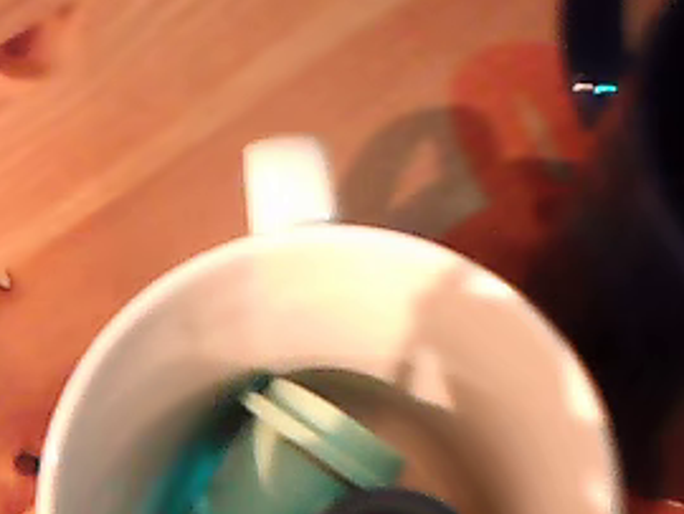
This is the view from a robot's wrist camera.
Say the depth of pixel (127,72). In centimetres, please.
27.1cm.
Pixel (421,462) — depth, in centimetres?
22.4cm.
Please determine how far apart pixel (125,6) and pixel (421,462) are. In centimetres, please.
13.1cm.
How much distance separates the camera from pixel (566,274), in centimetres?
21.8cm.
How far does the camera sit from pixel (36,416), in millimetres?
243mm.
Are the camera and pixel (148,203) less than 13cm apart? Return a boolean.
False
